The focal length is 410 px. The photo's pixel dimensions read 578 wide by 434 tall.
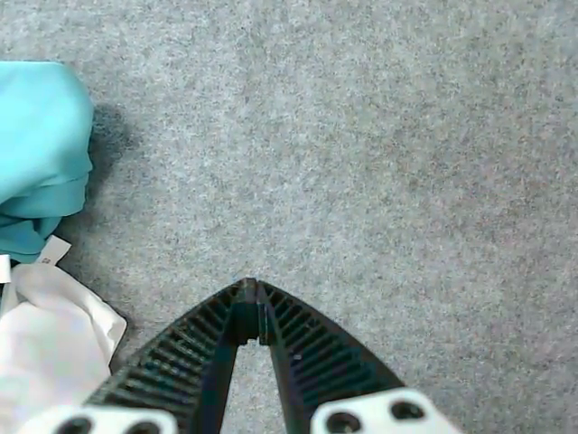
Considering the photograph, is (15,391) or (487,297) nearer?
(15,391)

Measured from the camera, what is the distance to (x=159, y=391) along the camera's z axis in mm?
82

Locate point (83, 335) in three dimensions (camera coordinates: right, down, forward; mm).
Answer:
(-105, 66, 222)

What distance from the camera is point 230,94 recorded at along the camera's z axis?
0.760 ft

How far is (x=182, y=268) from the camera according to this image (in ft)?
0.778

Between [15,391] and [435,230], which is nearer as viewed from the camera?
[15,391]

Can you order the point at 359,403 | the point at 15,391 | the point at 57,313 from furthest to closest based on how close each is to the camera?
the point at 57,313, the point at 15,391, the point at 359,403

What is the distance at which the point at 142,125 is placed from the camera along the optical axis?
0.236m

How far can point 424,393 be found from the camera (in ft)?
0.755

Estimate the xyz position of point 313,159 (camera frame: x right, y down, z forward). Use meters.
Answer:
(0.020, -0.030, 0.230)

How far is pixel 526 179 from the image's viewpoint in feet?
0.733

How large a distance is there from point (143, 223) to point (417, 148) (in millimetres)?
161

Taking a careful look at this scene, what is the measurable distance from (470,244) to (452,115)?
71 millimetres

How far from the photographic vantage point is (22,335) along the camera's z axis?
0.638 ft

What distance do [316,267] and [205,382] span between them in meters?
0.150

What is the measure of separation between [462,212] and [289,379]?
0.175 metres

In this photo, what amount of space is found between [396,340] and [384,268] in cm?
4.1

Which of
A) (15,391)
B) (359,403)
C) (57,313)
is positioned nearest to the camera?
(359,403)

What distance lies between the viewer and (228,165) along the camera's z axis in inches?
9.18

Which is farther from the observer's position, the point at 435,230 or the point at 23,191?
the point at 435,230

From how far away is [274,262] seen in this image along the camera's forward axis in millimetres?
234

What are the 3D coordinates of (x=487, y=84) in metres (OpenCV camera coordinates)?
(0.112, -0.070, 0.223)

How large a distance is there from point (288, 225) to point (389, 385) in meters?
0.155
